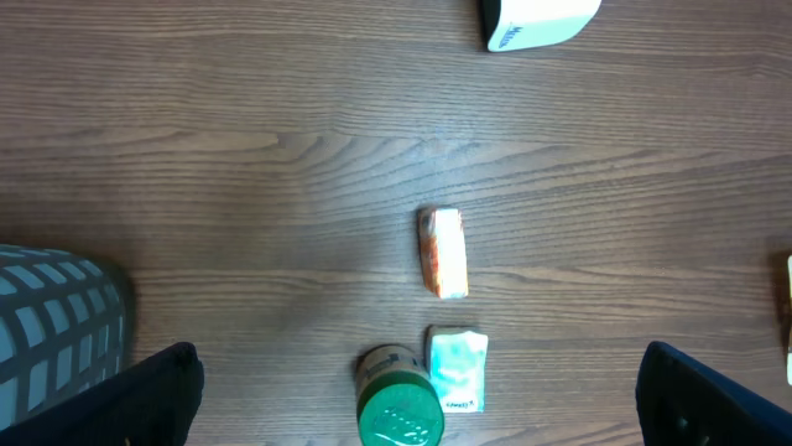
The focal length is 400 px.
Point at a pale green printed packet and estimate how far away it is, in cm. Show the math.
Pixel: (454, 345)
Endpoints: (453, 412), (457, 329)
Apparent size = sqrt((457 - 453)**2 + (412 - 329)**2) = 83 px
Physical size ~ 7.5 cm
Distance = focal length * physical size / apparent size = 400 * 7.5 / 83 = 36.1 cm
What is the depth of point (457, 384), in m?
0.36
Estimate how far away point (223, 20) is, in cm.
34.9
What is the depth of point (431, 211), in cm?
33.7
